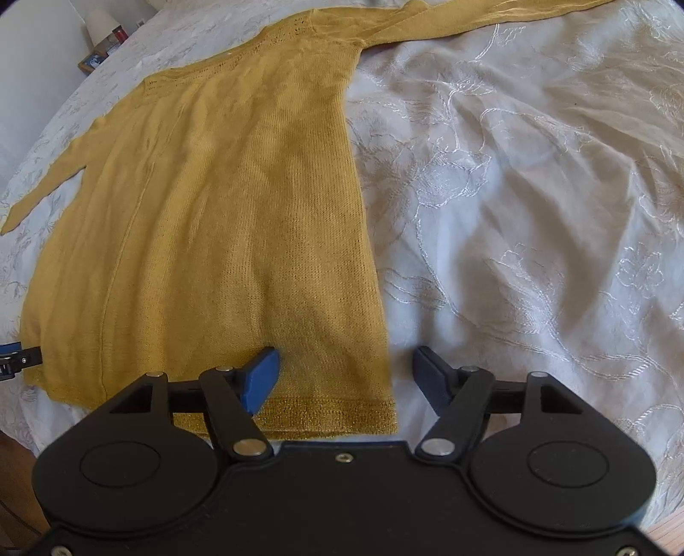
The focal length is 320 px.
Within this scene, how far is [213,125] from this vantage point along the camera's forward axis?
0.776 feet

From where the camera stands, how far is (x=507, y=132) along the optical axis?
0.542ft

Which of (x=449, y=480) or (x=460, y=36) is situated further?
(x=460, y=36)

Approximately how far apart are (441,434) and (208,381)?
65 millimetres

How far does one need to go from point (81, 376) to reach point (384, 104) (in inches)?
11.74

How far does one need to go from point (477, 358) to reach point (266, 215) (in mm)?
127

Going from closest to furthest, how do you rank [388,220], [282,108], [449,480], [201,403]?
[449,480], [201,403], [388,220], [282,108]

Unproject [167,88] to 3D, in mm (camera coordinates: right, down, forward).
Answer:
(-262, -284, 346)

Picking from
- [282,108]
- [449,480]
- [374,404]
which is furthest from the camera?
[282,108]

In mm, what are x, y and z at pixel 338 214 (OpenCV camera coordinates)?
(-4, -35, 157)

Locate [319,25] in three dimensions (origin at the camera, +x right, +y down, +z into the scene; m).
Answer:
(-0.034, -0.319, 0.298)

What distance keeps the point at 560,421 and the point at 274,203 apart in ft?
0.53

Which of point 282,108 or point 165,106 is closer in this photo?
point 282,108

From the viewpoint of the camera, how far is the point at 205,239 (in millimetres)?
171

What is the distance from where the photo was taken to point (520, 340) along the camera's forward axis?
0.411 ft

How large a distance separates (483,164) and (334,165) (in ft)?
0.28

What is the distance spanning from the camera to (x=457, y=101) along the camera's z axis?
0.607 feet

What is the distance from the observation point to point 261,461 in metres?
0.05

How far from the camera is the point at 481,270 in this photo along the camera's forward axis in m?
0.14

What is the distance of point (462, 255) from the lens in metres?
0.15

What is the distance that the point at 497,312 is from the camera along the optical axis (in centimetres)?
13.3

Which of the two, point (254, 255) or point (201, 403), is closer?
point (201, 403)

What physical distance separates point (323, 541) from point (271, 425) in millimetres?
110
